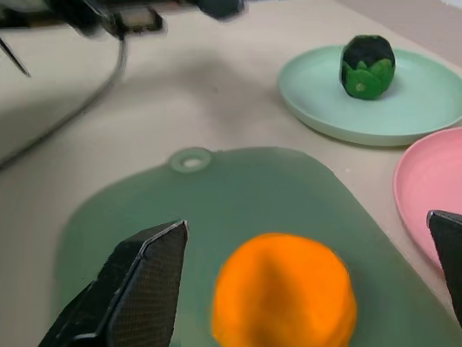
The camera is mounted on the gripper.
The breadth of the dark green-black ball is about 0.054 m.
